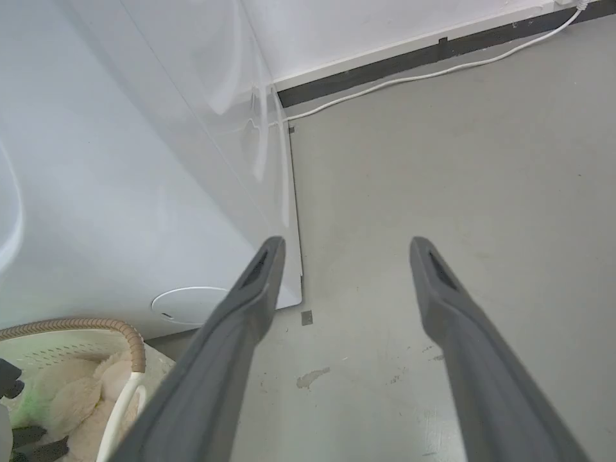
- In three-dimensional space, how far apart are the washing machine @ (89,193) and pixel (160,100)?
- approx. 9.0cm
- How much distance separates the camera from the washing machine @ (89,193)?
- approx. 24.1cm
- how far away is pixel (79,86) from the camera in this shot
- approx. 17.9cm
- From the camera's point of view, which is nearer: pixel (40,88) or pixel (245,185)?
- pixel (40,88)
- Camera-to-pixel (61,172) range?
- approx. 22.4cm
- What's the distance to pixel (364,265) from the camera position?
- approx. 47.7cm
